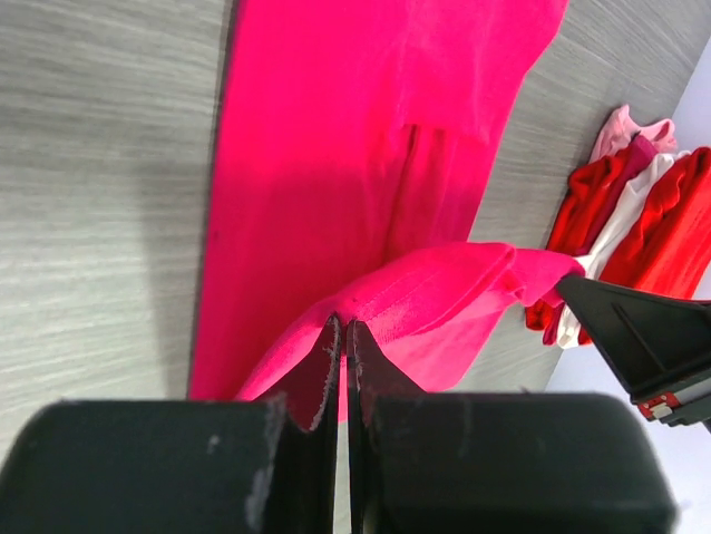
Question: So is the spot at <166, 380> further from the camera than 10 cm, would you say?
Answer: Yes

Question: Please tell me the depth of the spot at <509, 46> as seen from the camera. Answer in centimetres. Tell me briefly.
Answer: The depth of the spot at <509, 46> is 28.1 cm.

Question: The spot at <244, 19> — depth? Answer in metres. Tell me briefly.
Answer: Along the camera's viewing axis, the spot at <244, 19> is 0.179 m out.

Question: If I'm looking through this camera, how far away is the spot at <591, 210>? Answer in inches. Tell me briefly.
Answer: From the viewpoint of this photo, the spot at <591, 210> is 17.2 in away.

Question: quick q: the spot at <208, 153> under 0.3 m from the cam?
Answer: Yes

